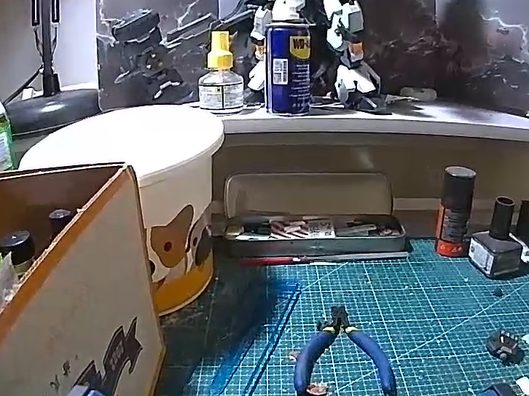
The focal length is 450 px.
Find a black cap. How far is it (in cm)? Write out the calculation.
Location: (457, 177)
Edge pixels: (455, 210), (461, 166)
Apparent size = sqrt((461 - 455)**2 + (210 - 166)**2) = 44 px
True size ~ 4.6 cm
Distance = focal length * true size / apparent size = 450 * 4.6 / 44 = 47.0 cm
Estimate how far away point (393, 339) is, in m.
0.357
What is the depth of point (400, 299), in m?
0.409
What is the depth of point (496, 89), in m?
0.501
